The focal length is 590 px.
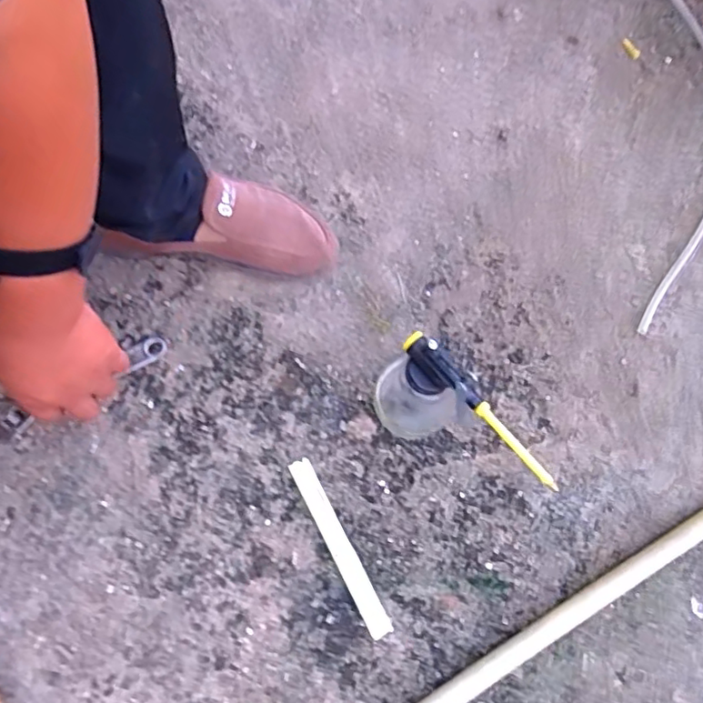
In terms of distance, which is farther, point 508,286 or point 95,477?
point 508,286

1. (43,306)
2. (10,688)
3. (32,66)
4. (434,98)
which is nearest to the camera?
(32,66)

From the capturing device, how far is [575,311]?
24.65 inches

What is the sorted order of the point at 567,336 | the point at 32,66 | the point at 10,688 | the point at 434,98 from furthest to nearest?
the point at 434,98
the point at 567,336
the point at 10,688
the point at 32,66

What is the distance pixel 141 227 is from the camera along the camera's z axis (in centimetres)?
54.5

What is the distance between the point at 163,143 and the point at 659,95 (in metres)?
0.584

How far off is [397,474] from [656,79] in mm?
573

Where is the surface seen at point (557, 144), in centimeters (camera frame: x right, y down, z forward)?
(24.5, -24.7, 69.1)

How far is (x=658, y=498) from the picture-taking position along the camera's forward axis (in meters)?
0.564

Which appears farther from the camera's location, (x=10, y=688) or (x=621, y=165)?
(x=621, y=165)

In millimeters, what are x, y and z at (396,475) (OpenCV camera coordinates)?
(44, 121, 577)

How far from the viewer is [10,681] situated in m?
0.508

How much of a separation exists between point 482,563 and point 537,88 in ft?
1.842

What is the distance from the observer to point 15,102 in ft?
0.968

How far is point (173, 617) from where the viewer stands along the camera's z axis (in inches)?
20.96

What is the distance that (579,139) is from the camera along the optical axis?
27.19 inches

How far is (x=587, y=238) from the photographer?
25.67 inches

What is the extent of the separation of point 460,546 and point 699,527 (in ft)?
0.735

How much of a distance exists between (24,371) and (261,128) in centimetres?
40.9

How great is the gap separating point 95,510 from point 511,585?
1.299ft

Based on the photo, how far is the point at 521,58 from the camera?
732mm

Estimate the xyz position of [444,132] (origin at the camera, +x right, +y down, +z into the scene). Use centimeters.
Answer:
(11.3, -26.6, 70.7)

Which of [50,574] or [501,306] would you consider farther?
[501,306]
